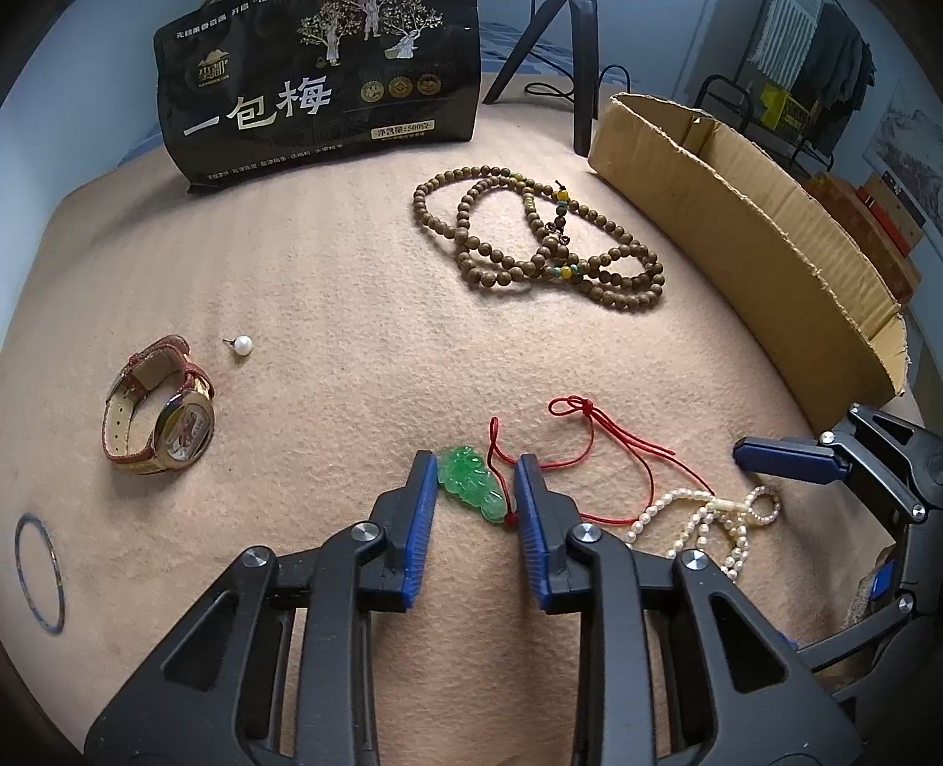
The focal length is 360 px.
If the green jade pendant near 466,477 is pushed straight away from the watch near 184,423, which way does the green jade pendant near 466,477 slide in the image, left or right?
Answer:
Right.
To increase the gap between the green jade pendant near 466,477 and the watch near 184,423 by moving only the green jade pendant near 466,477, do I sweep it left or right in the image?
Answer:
Right.
